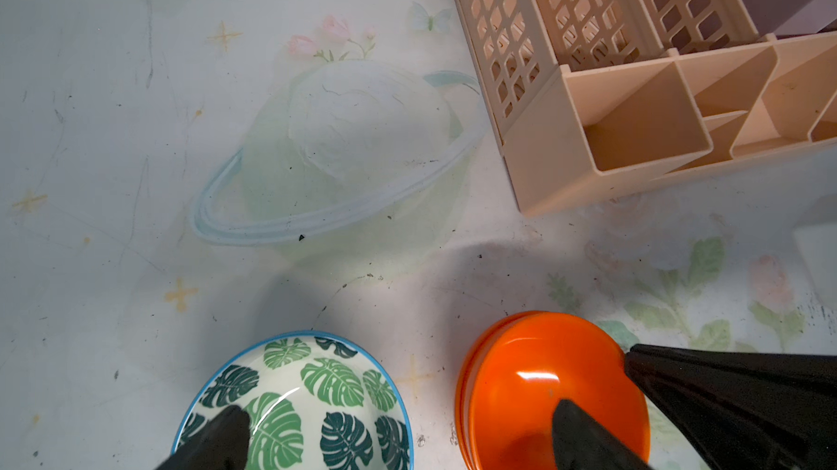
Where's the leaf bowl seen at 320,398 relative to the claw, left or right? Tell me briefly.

Left, no doubt.

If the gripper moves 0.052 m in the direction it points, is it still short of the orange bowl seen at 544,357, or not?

yes

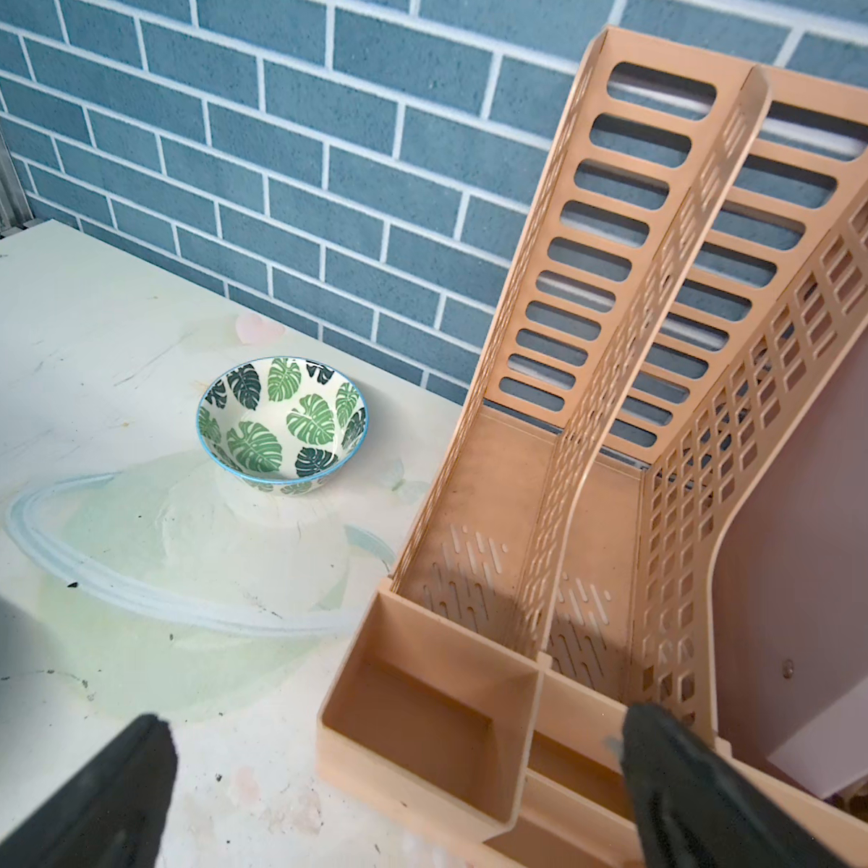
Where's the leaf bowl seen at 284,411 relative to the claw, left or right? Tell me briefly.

Left, no doubt.

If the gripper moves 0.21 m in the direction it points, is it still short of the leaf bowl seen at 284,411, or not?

yes

